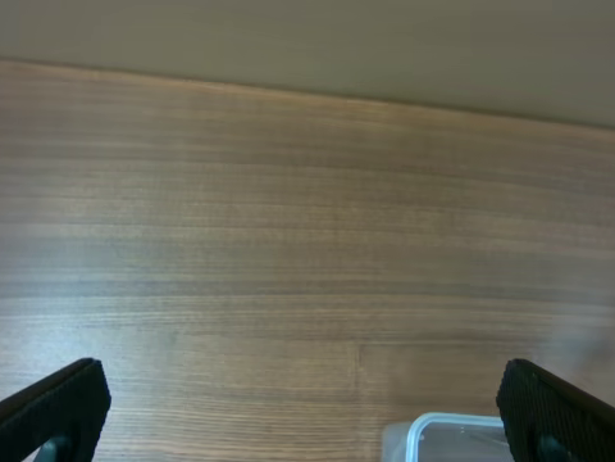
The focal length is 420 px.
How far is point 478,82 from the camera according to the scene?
0.457 metres

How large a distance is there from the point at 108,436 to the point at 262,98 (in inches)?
14.25

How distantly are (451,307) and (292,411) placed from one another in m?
0.179

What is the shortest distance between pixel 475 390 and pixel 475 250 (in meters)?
0.137

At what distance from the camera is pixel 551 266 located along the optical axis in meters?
0.432

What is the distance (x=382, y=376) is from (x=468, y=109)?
328 millimetres

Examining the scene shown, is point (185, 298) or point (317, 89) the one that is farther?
point (317, 89)

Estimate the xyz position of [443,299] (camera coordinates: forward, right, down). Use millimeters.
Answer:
(405, 133, 67)

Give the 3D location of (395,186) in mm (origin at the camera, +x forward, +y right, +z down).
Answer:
(447, 94, -47)

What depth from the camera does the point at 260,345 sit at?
37.0cm

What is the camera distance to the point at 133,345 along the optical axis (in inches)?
14.08

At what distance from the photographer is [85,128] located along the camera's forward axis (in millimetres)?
433

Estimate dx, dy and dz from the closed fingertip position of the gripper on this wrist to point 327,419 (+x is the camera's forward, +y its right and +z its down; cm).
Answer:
(25.8, 1.8, 12.6)

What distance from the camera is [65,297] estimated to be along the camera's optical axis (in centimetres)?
36.7

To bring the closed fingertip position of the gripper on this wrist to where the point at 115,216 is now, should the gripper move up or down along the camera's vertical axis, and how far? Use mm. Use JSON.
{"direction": "up", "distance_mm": 48}

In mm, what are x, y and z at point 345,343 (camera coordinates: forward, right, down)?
(379, 34, 102)

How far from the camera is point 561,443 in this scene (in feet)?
0.245

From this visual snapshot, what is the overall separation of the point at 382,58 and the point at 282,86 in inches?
4.54

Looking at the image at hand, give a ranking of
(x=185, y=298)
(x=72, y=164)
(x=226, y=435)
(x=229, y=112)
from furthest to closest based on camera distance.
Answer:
1. (x=229, y=112)
2. (x=72, y=164)
3. (x=185, y=298)
4. (x=226, y=435)

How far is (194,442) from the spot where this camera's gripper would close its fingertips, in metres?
0.291

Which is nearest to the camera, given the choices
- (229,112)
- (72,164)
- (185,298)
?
(185,298)

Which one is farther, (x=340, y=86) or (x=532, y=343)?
(x=340, y=86)

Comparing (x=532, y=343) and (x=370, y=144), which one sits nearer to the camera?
(x=532, y=343)

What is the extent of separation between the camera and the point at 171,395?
0.346 meters

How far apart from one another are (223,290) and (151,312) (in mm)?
66

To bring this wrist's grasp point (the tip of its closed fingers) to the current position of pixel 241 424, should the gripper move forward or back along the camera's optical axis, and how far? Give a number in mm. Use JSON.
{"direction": "forward", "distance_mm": 249}

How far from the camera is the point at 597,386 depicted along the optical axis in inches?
15.31
